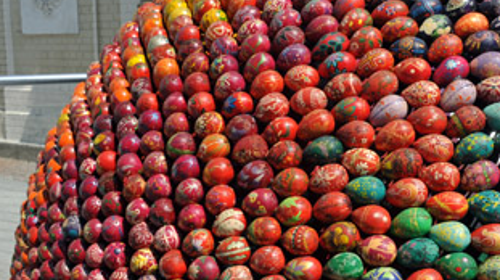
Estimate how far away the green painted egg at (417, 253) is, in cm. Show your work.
Opposite edges: (397, 253), (439, 253)
Actual span ≈ 7.6 cm
Span in the image = 439 − 397 = 42 px
Focal length ≈ 790 px
Depth = focal length × actual span / span in the image = 790 × 7.6 / 42 = 143.0 cm
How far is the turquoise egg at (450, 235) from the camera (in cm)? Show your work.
Opposite edges: (429, 236), (471, 236)
Actual span ≈ 7.4 cm
Span in the image = 471 − 429 = 42 px
Depth = focal length × actual span / span in the image = 790 × 7.4 / 42 = 139.2 cm
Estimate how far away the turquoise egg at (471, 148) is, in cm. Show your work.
Opposite edges: (454, 154), (494, 143)
Actual span ≈ 7.7 cm
Span in the image = √((494 − 454)² + (154 − 143)²) = 41 px
Depth = focal length × actual span / span in the image = 790 × 7.7 / 41 = 148.4 cm
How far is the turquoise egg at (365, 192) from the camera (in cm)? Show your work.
Opposite edges: (344, 190), (386, 190)
Actual span ≈ 7.7 cm
Span in the image = 386 − 344 = 42 px
Depth = focal length × actual span / span in the image = 790 × 7.7 / 42 = 144.8 cm
